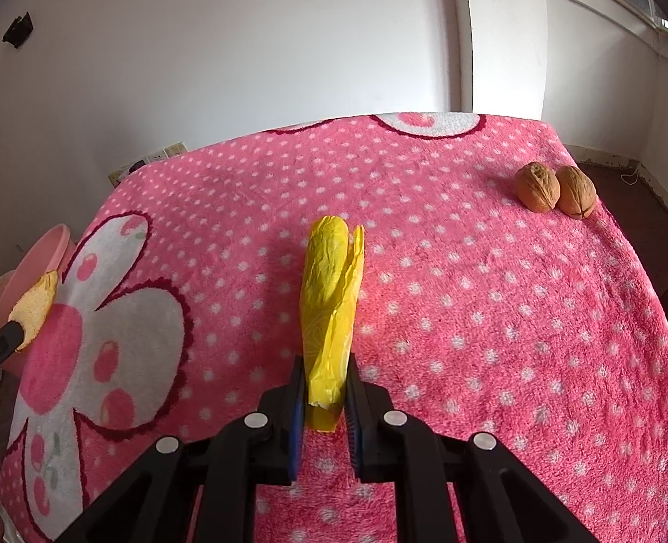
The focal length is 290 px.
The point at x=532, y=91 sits 62.3 cm from the camera.
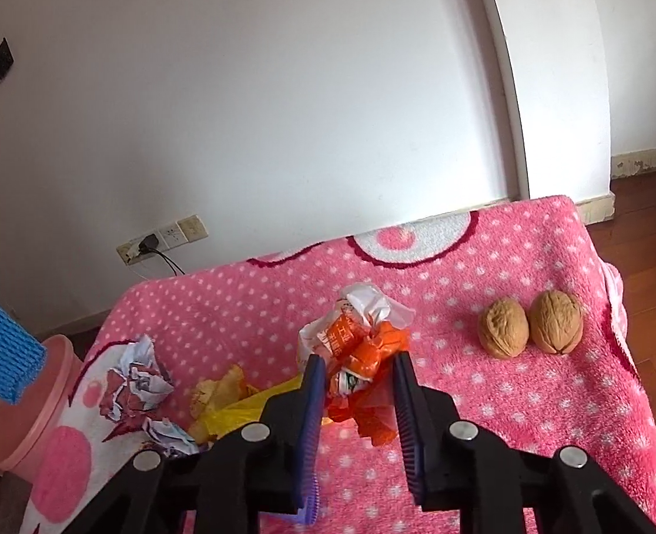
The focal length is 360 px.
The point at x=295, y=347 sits 27.0 cm from the camera.
